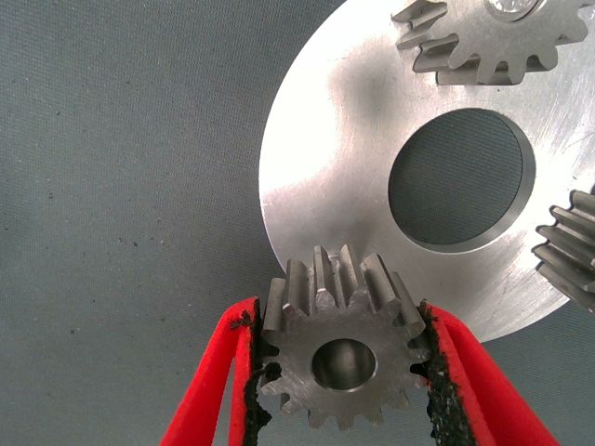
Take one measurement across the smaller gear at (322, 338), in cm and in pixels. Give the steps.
Physical size ~ 3.6 cm
Edges: (264, 338), (422, 338)
Apparent size = 422 - 264 = 158 px
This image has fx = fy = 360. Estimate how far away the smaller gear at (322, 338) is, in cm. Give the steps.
Depth = focal length * physical size / apparent size = 360 * 3.6 / 158 = 8.2 cm
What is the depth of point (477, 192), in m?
0.134
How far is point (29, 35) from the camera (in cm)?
11.2
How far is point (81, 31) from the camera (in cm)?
11.2
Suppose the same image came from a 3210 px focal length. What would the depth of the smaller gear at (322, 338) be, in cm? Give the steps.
Depth = focal length * physical size / apparent size = 3210 * 3.6 / 158 = 73.1 cm
